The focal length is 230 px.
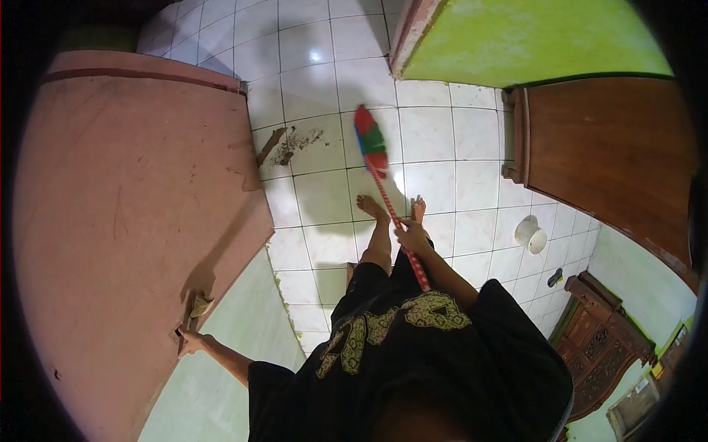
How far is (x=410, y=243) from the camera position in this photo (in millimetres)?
526

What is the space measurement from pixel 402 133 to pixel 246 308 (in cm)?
122.7

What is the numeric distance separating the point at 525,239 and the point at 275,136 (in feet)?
5.31

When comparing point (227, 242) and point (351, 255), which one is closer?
point (227, 242)

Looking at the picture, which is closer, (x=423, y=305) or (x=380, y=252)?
(x=423, y=305)

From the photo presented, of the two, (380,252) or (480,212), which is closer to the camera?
(380,252)

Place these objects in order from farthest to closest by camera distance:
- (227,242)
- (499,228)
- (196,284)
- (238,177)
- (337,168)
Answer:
(499,228)
(337,168)
(238,177)
(227,242)
(196,284)

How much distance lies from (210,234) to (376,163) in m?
0.83

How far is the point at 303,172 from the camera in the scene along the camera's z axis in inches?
46.10

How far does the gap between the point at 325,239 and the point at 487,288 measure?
41.39 inches

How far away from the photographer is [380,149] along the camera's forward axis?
1.11 metres

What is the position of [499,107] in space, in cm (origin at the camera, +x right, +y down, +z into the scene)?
(79.9, -66.2, 100.2)

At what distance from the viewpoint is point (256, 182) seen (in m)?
1.07

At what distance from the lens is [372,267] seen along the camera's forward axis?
76.9cm

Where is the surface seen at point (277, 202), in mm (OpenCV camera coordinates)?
(-474, -114, 1241)

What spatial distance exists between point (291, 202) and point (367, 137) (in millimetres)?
550

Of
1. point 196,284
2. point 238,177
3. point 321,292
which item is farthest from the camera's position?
point 321,292

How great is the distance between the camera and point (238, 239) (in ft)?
2.80

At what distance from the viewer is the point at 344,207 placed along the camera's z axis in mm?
1236

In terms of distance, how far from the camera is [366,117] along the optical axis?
3.445 feet

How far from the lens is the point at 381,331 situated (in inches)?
11.46

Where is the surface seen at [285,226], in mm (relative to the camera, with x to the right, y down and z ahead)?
(-442, 25, 1286)

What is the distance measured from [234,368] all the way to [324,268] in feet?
3.38
